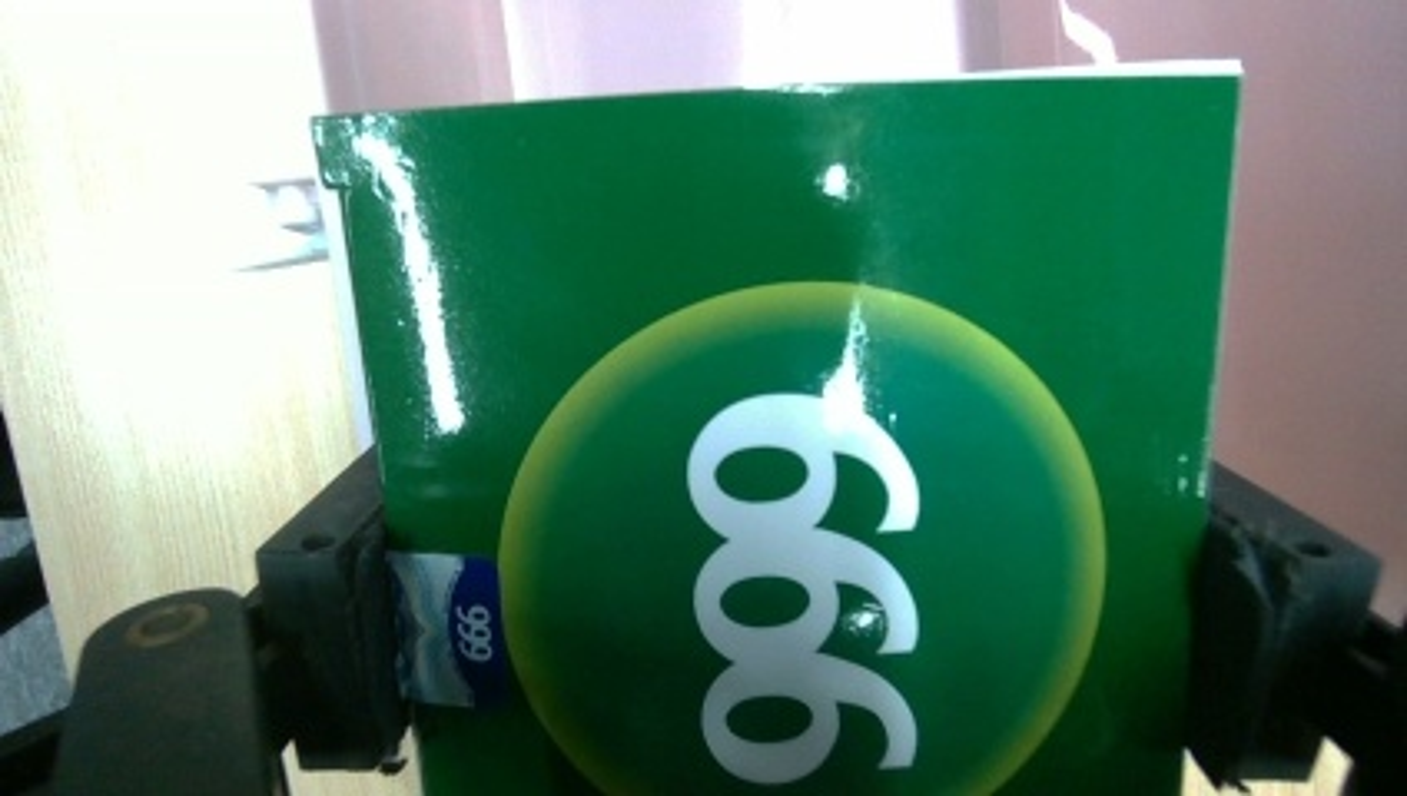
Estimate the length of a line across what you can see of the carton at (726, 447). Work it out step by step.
Actual size ≈ 7.8 cm
Endpoints: (382, 461), (1208, 428)
Size in the image = √((1208 - 382)² + (461 - 428)²) = 827 px
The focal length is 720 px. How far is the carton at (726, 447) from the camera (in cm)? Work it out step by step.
Depth = focal length · actual size / size in the image = 720 · 7.8 / 827 = 6.8 cm
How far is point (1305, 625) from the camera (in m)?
0.063
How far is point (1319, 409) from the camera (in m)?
0.234
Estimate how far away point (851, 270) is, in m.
0.063
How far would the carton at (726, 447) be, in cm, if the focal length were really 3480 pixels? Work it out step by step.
Depth = focal length · actual size / size in the image = 3480 · 7.8 / 827 = 32.8 cm
